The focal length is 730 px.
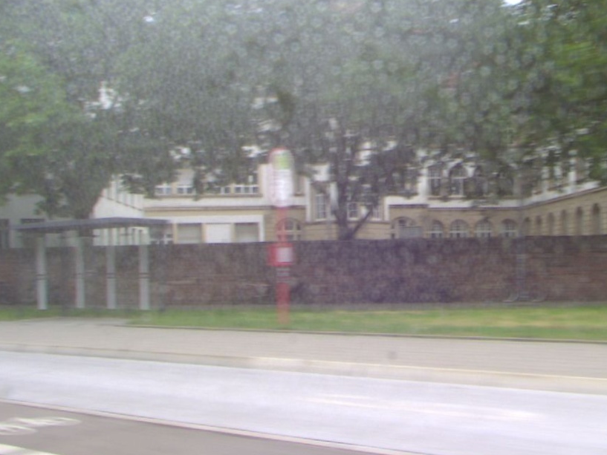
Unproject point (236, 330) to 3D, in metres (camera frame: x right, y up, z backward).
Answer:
(-1.38, -2.09, -15.42)

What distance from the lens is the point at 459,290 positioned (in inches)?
1031

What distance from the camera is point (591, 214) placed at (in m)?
48.2

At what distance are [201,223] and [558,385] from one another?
5218 centimetres

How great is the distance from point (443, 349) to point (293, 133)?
18.1m

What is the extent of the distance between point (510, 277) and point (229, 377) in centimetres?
1734

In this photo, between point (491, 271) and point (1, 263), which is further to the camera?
point (1, 263)

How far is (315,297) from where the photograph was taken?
27.2 meters

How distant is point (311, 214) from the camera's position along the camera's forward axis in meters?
57.4

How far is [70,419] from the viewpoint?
8.24 m

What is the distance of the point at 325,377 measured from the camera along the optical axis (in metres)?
10.2

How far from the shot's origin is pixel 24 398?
9.80m

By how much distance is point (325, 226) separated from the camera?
56.2 m

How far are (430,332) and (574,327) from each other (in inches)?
105

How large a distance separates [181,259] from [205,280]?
1.24 metres

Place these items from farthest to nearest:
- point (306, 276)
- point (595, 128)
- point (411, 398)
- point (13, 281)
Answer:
point (13, 281) > point (306, 276) > point (595, 128) > point (411, 398)

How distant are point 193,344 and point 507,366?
6.29 m

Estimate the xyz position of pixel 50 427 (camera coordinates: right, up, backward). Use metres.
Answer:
(-2.65, -2.04, -7.81)

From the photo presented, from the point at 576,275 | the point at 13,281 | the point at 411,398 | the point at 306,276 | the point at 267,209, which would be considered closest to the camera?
the point at 411,398

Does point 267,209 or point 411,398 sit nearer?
point 411,398

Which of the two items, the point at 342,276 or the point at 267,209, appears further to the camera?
the point at 267,209

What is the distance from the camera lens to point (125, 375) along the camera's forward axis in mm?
11343

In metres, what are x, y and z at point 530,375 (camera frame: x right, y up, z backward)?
(2.83, -1.77, -8.80)
